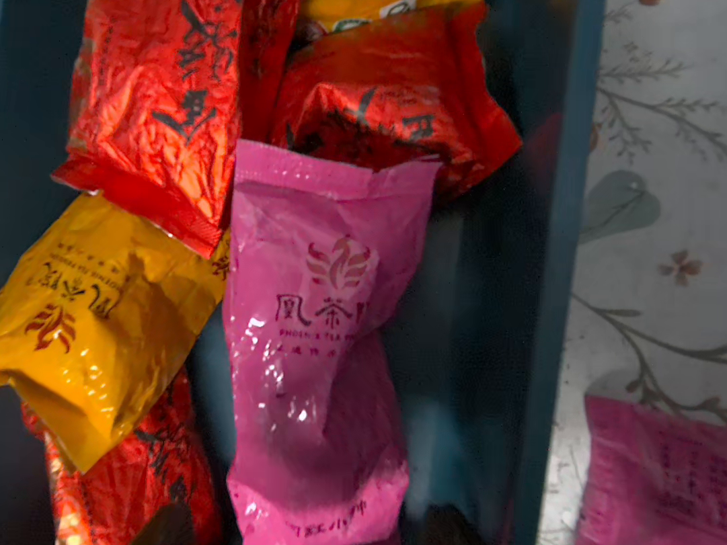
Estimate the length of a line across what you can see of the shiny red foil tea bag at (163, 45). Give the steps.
Physical span ≈ 5.5 cm
Edges: (84, 28), (281, 72)
Span in the image = √((281 − 84)² + (72 − 28)²) = 202 px
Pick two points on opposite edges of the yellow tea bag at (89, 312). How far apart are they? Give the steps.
Physical span ≈ 5.6 cm
Edges: (16, 266), (178, 369)
Span in the image = √((178 − 16)² + (369 − 266)²) = 192 px
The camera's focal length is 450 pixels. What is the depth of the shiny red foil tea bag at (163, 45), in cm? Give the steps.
Distance = focal length × physical span / span in the image = 450 × 5.5 / 202 = 12.3 cm
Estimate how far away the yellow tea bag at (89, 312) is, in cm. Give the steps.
Distance = focal length × physical span / span in the image = 450 × 5.6 / 192 = 13.1 cm
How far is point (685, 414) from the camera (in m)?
0.142
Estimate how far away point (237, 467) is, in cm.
12.1
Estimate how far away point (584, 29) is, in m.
0.093
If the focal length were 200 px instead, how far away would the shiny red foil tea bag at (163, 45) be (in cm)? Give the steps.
Distance = focal length × physical span / span in the image = 200 × 5.5 / 202 = 5.4 cm
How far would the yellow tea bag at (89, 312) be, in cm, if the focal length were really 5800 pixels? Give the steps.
Distance = focal length × physical span / span in the image = 5800 × 5.6 / 192 = 169.2 cm
